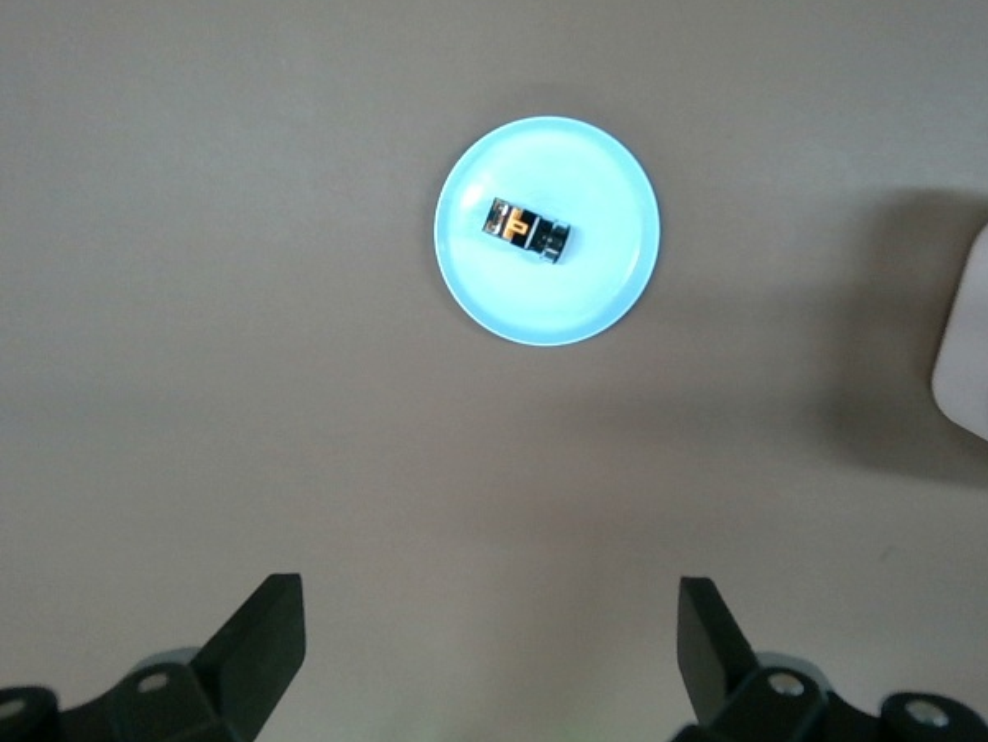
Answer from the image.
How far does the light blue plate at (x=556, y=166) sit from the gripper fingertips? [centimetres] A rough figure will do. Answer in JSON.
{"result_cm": 43}

